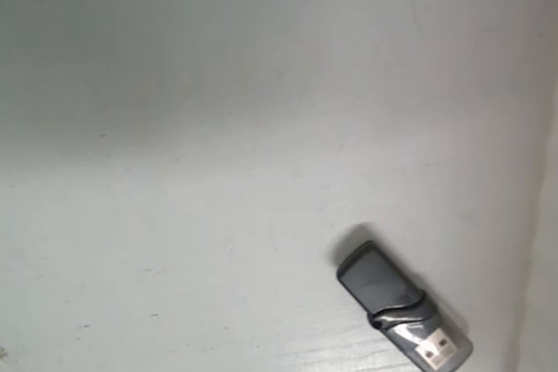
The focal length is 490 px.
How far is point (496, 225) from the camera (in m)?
0.165
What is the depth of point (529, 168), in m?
0.160
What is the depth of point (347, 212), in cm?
16.4
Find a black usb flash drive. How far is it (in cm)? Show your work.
Pixel: (402, 312)
Endpoints: (346, 258), (458, 367)
Size in the image = √((458 - 346)² + (367 - 258)²) = 156 px
Actual size ≈ 5.4 cm
Distance = focal length × actual size / size in the image = 490 × 5.4 / 156 = 17.0 cm
